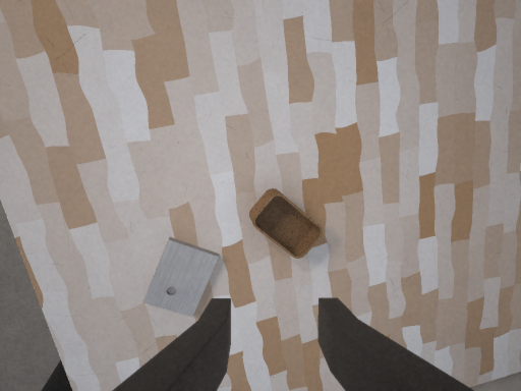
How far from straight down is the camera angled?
16 deg
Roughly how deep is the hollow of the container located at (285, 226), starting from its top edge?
2.8 cm
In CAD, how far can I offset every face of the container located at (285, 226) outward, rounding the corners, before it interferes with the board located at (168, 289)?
6.0 cm
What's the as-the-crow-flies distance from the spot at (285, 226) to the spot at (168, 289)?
16.8 cm
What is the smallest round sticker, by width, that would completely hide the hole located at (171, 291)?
1.2 cm
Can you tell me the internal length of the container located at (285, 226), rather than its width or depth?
7.8 cm
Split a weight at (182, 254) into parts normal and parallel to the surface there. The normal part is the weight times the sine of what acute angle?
90 deg
